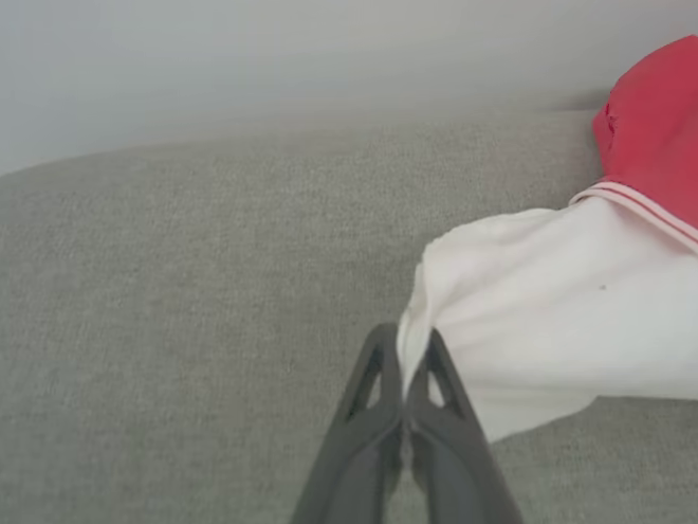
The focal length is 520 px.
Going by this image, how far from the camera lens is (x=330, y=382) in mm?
203

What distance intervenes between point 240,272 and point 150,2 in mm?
206

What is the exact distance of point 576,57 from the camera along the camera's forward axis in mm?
350

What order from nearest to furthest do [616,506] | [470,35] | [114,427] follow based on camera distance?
[616,506] < [114,427] < [470,35]

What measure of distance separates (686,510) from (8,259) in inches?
11.98

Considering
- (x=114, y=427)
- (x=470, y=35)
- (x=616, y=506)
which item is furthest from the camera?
(x=470, y=35)

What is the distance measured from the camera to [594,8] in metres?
0.317

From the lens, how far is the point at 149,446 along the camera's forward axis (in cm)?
20.3

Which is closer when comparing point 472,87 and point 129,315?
point 129,315

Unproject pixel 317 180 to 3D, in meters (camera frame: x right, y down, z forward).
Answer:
(-0.014, -0.041, 0.262)

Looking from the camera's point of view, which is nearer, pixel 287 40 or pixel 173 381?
pixel 173 381

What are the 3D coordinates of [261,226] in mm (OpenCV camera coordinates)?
(-40, -17, 252)

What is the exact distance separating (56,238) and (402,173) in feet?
0.562

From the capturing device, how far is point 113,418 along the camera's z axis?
21.2 centimetres

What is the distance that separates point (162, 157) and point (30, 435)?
14.6 centimetres

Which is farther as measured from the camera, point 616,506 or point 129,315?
point 129,315

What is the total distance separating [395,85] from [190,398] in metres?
0.264

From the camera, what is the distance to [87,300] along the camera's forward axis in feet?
0.805

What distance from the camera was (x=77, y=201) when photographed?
281mm

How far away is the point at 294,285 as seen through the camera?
0.756 feet

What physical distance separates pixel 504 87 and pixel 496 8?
6.4 centimetres

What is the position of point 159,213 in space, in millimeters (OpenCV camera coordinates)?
(-91, -24, 267)

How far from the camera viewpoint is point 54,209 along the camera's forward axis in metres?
0.281
